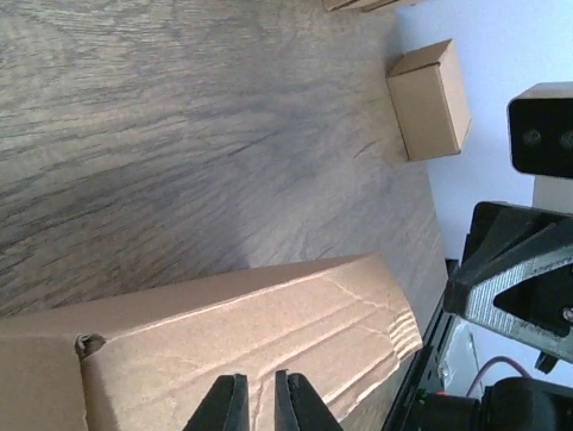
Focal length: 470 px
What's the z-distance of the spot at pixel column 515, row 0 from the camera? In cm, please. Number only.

60.5

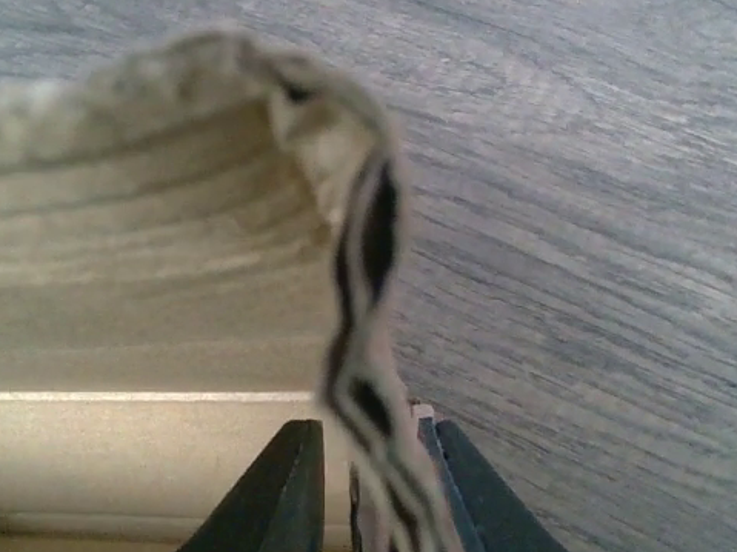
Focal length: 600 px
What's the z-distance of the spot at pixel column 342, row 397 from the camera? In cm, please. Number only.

19.1

